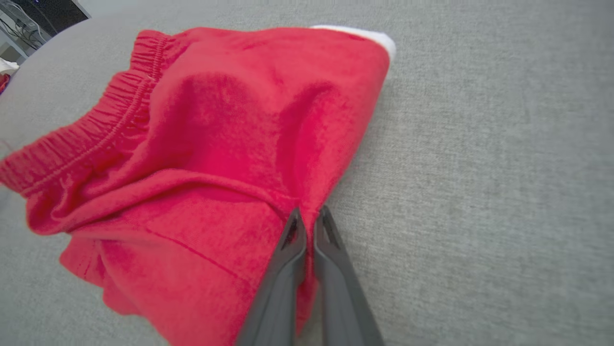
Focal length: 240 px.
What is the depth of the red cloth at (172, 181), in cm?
12.8
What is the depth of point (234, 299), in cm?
9.6
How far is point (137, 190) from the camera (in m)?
0.126
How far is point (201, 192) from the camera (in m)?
0.127
